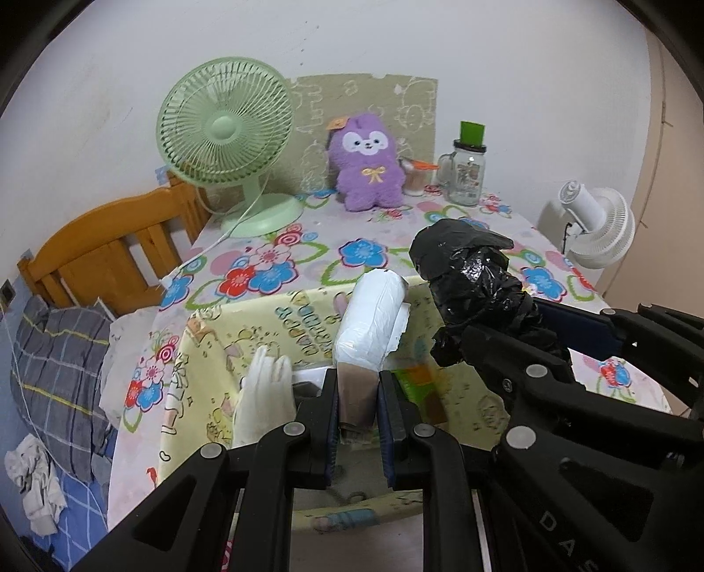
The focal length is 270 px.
Is the statement that the white roll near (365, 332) outsizes the purple plush toy in real life untrue?
Yes
A list of the two items meant to run from left to right was accidentally written right to left. Which item heads that mistaken list, the green lid or the purple plush toy?
The green lid
Suppose a depth sensor's output is colored so far things are bright and near things are dark. Which of the green lid or the white roll shows up darker?
The white roll
Does the white roll fail to be nearer the camera than the green lid?
No
Suppose the purple plush toy and the white roll traded containers that were each made to measure. Which would end up not fitting, the white roll or the purple plush toy?
The purple plush toy
If this photo were rotated 90 degrees counterclockwise, would the purple plush toy end up above or below the green lid?
Below
